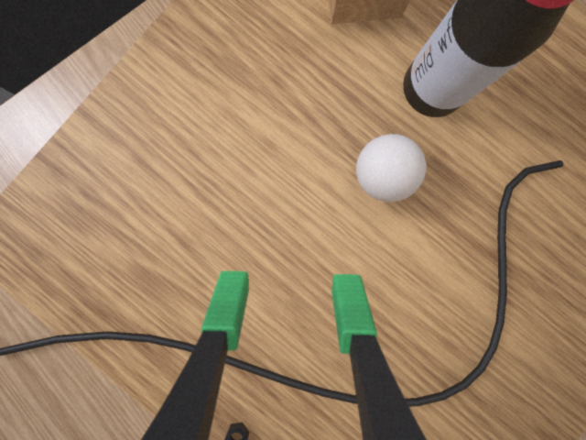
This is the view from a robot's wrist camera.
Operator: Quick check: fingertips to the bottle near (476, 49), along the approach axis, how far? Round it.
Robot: Around 9 centimeters
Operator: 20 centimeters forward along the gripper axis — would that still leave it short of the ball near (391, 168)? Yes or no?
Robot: No
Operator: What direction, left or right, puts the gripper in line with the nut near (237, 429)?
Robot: Left
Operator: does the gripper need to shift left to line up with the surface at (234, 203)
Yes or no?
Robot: Yes
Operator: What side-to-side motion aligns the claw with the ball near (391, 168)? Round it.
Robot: 5 centimeters right
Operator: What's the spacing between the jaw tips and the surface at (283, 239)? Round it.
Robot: Around 11 centimeters
